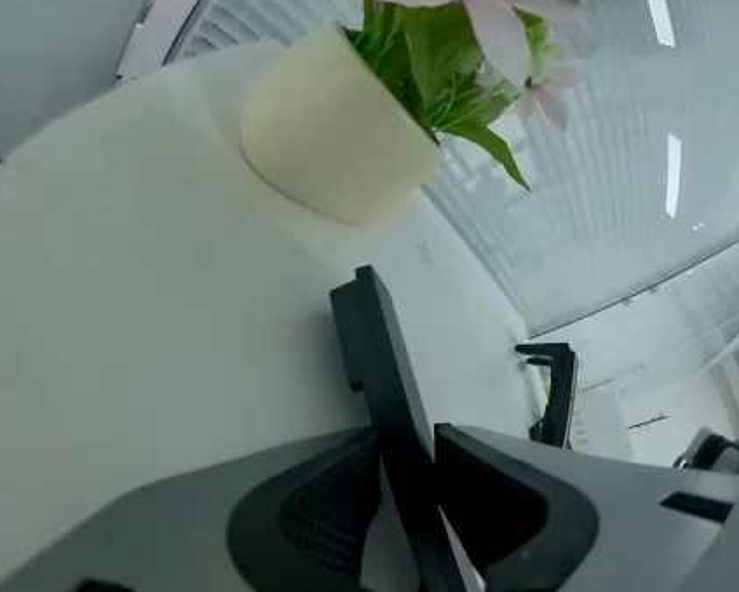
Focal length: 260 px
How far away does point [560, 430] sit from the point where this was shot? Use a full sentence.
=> The depth of point [560, 430] is 324 mm.
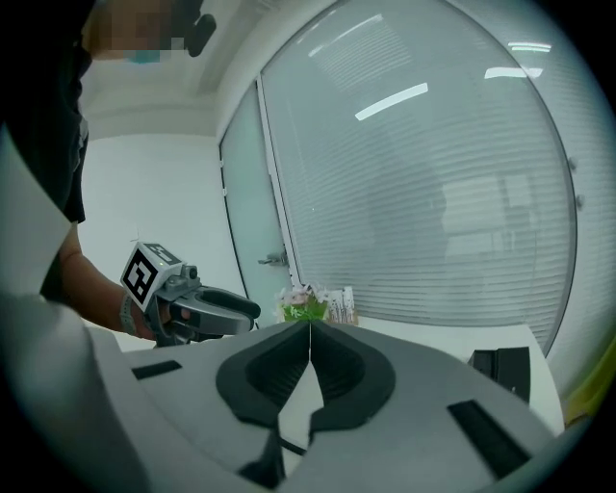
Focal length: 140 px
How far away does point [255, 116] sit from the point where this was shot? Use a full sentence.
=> The depth of point [255, 116] is 742 mm.
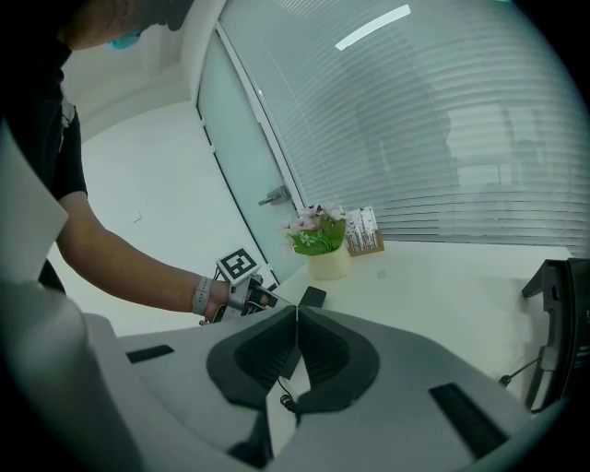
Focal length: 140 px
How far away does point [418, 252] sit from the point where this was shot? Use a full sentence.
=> The depth of point [418, 252] is 297 mm.
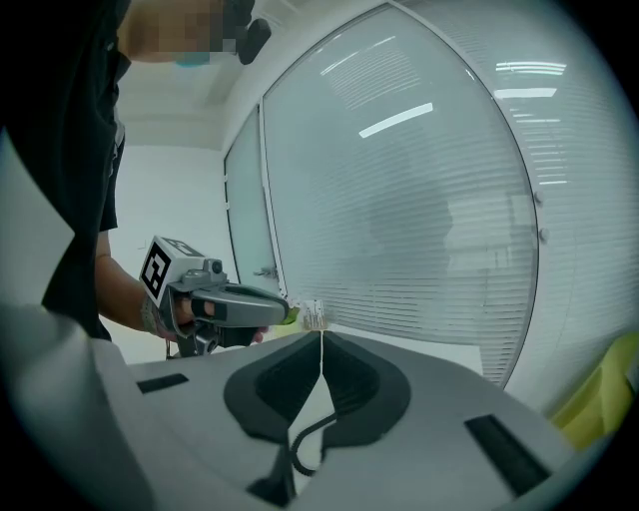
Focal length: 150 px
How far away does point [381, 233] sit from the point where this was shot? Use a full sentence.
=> The depth of point [381, 233] is 485 mm.
